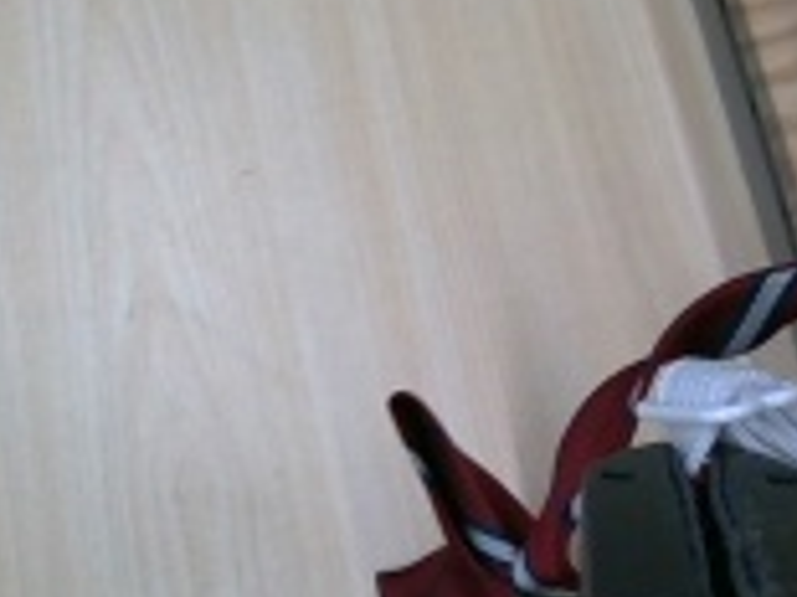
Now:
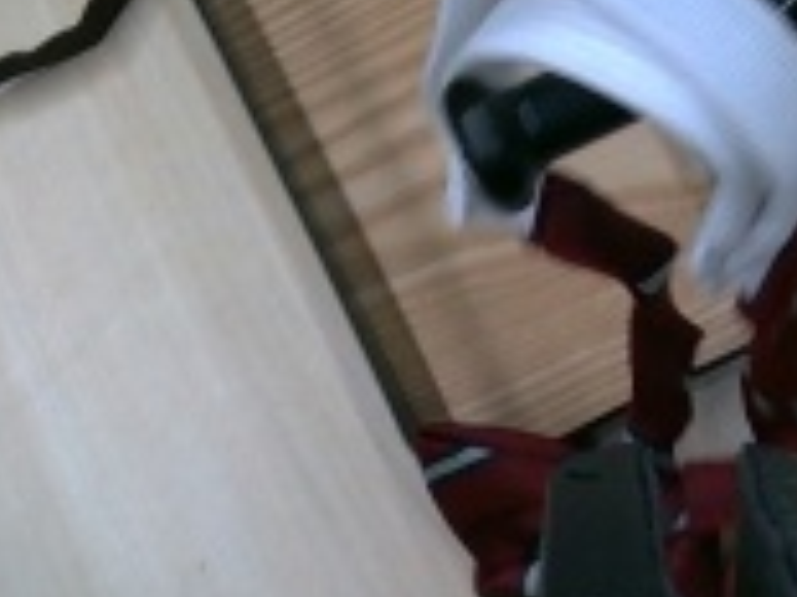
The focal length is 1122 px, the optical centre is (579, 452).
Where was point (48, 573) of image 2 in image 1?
[388, 409]
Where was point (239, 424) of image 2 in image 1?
[609, 302]
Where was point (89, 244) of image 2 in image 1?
[493, 98]
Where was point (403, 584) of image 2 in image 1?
hidden
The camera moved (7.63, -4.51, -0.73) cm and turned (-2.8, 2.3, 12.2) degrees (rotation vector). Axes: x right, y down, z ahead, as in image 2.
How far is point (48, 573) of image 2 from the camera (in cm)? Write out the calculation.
Match in image 1: (388, 409)
Lens distortion: small
With the camera's turn undone = (388, 409) rotated by (2.8, -2.3, -12.2) degrees = (330, 400)
Disparity in x = 330 - 48 = 282 px
Pixels from centre = 330 - 579 = -249 px
Depth = (focal length × move right - pixels from centre × move ahead) / disparity = (1122 × 7.63 - (-249) × (-0.73)) / 282 = (8560.86 - 181.77) / 282 = 8379.09 / 282 = 29.7 cm
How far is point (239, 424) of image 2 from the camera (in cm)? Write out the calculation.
Match in image 1: (609, 302)
Lens distortion: small
With the camera's turn undone = (609, 302) rotated by (2.8, -2.3, -12.2) degrees = (526, 248)
Disparity in x = 526 - 239 = 287 px
Pixels from centre = 526 - 579 = -53 px
Depth = (focal length × move right - pixels from centre × move ahead) / disparity = (1122 × 7.63 - (-53) × (-0.73)) / 287 = (8560.86 - 38.69) / 287 = 8522.17 / 287 = 29.7 cm
